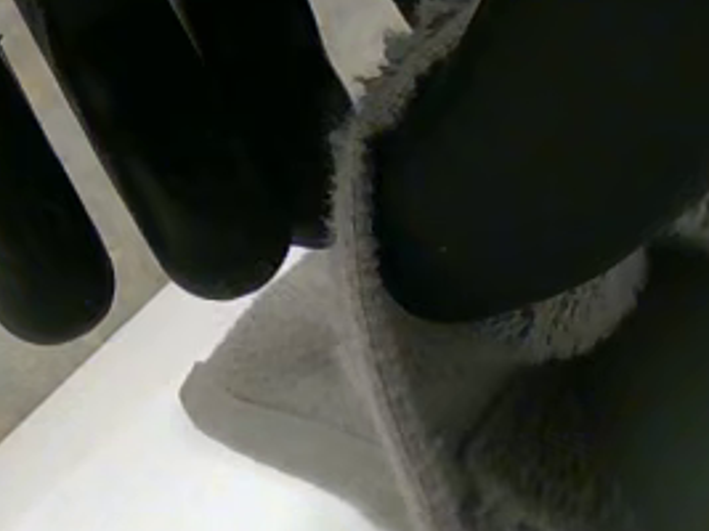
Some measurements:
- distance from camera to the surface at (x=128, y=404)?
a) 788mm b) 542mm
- b
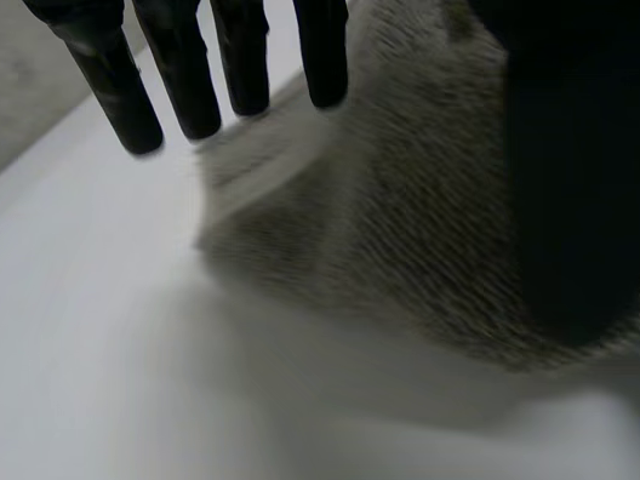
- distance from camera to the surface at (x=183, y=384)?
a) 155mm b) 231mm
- b
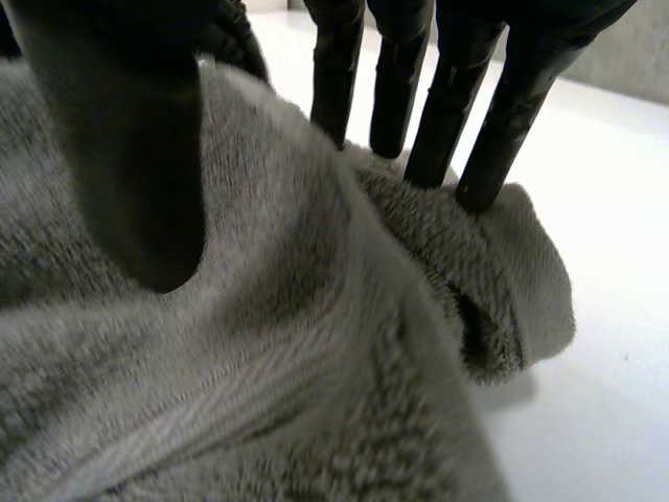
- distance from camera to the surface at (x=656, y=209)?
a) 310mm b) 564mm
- a
